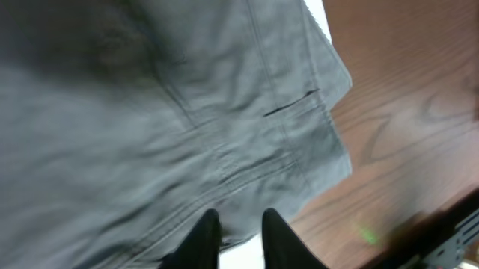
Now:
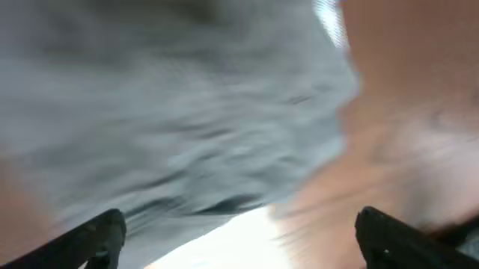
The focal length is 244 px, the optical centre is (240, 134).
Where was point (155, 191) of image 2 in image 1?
[115, 229]
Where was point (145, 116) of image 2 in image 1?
[89, 141]
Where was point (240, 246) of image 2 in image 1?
out of view
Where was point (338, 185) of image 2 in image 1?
[329, 189]
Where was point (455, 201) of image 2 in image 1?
[443, 187]
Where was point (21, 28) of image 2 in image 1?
out of view
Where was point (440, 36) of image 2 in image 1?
[431, 14]
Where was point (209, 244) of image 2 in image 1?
out of view
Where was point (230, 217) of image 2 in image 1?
hidden
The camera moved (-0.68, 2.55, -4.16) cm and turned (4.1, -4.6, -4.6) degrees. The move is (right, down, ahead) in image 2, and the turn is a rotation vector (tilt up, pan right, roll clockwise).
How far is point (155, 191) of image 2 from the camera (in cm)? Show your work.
Match in image 1: (115, 229)
Lens distortion: small
With the camera's turn undone = (115, 229) rotated by (-4.1, 4.6, 4.6) degrees = (128, 236)
Parallax in y = 236 - 191 = 45 px
Pixels from centre = 236 - 134 = 102 px
Depth = (focal length · move down - pixels from centre · move ahead) / parallax = (244 · 2.55 - 102 · (-4.16)) / 45 = (622.2 - (-424.32)) / 45 = 1046.52 / 45 = 23.3 cm
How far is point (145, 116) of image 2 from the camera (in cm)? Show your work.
Match in image 1: (89, 141)
Lens distortion: small
With the camera's turn undone = (89, 141) rotated by (-4.1, 4.6, 4.6) degrees = (114, 147)
Parallax in x = 114 - 145 = -31 px
Pixels from centre = 114 - 240 = -126 px
Depth = (focal length · move right - pixels from centre · move ahead) / parallax = (244 · (-0.68) - (-126) · (-4.16)) / (-31) = (-165.92 - 524.16) / (-31) = -690.08 / (-31) = 22.3 cm
